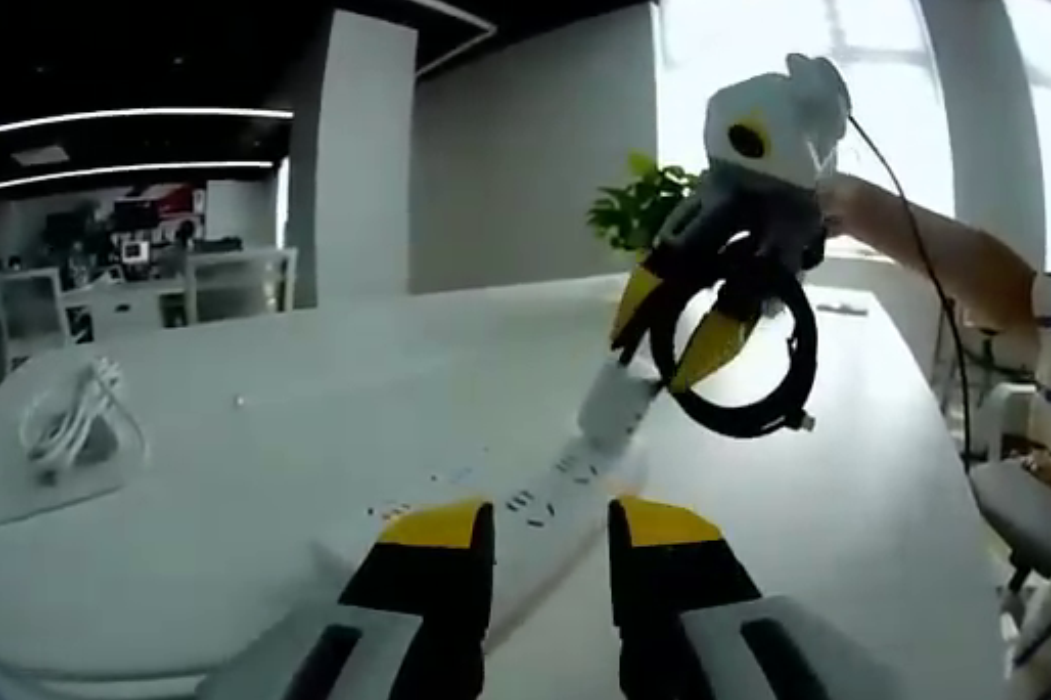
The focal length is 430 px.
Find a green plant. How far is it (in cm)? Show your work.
Pixel: (628, 215)
Edge pixels: (607, 241), (661, 168)
Size in pixels = √((661 - 607)² + (241 - 168)²) = 91 px
Physical size ≈ 22.7 cm
Depth = focal length · physical size / size in pixels = 430 · 22.7 / 91 = 107.3 cm
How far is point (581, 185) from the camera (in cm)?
270.1
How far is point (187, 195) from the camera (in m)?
3.568
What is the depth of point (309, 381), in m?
0.423
